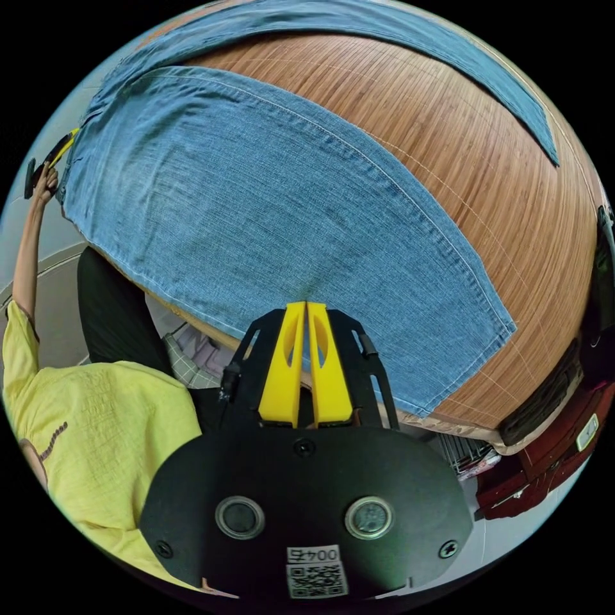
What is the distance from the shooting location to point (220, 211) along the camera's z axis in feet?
0.516

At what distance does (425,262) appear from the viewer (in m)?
0.157

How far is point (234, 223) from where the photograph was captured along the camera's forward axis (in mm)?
162

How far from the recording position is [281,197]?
14.8cm

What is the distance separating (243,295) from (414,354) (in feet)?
0.739

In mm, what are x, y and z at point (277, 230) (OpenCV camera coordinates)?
(-27, -78, 162)

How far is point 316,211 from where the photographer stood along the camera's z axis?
0.152m

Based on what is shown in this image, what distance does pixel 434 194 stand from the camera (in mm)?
126

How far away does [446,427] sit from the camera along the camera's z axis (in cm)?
27.3

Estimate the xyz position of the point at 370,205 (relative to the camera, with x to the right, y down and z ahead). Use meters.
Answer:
(0.059, -0.096, 0.143)

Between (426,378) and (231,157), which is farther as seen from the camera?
(426,378)

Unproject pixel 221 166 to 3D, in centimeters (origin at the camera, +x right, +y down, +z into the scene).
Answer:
(-8.6, -14.7, 13.6)

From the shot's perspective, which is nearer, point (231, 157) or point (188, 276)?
point (231, 157)

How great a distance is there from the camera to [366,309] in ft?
0.615

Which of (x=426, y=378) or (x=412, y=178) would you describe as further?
(x=426, y=378)

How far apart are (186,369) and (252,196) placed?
55.4 cm

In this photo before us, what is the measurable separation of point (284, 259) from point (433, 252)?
0.154 m

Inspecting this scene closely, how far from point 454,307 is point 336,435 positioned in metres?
0.213

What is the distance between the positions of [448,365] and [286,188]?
305 millimetres

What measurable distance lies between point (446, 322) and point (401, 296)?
76 mm

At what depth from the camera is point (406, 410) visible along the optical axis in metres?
0.244
